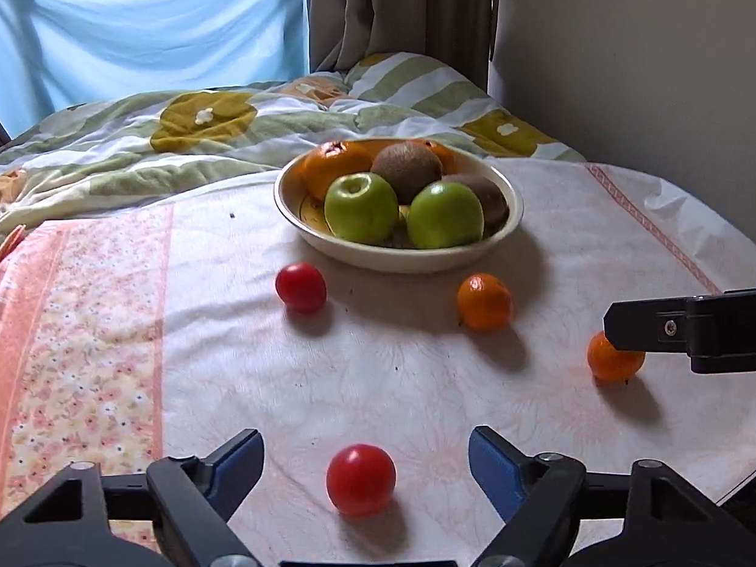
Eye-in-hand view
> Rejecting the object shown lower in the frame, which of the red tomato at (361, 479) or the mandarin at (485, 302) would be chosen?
the mandarin
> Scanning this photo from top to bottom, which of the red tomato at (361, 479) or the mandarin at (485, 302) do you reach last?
the red tomato
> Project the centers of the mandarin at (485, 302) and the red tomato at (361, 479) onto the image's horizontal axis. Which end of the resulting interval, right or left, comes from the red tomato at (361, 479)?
left
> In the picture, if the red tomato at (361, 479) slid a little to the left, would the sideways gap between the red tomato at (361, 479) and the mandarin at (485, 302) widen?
yes
